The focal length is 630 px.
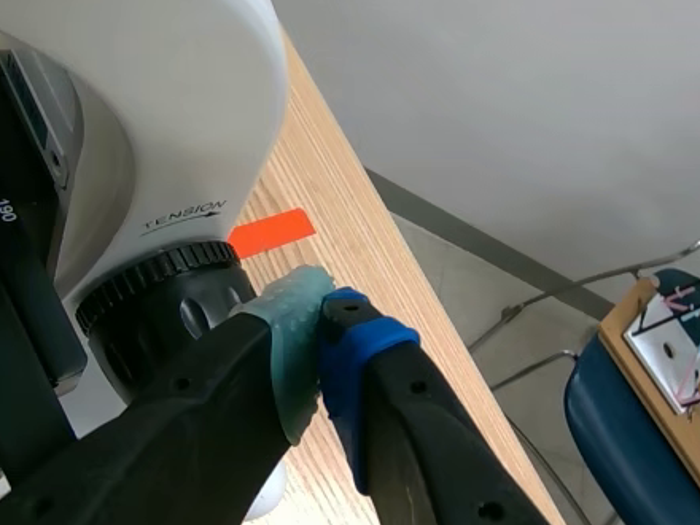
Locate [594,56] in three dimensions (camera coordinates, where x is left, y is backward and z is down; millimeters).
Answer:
(-390, -991, -329)

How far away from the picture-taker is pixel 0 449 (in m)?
0.119

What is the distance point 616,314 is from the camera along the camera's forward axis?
3.148 feet

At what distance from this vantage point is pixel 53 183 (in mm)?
156

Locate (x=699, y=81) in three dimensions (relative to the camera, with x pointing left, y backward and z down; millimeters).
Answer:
(-564, -990, -292)

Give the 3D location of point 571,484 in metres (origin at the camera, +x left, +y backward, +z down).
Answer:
(-0.498, -1.344, 0.497)

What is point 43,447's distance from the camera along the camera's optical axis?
12.1 cm

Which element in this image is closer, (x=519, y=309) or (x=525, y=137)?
(x=525, y=137)

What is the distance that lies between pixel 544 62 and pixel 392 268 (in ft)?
2.417

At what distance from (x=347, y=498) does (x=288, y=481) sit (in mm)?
37

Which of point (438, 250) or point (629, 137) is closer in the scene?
point (629, 137)

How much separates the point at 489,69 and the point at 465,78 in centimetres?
4.4

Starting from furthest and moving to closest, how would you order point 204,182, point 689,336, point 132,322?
point 689,336 > point 132,322 > point 204,182

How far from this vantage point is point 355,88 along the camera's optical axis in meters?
1.132

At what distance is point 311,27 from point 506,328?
2.628 ft

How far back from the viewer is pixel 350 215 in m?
0.429

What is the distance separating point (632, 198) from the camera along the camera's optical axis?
122.4 centimetres

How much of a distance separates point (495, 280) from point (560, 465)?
45.0 cm

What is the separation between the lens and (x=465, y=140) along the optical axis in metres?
1.189

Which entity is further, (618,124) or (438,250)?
(438,250)

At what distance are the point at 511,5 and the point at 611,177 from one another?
42.5 cm

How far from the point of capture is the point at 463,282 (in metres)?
1.435

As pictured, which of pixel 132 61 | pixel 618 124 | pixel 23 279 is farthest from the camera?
pixel 618 124
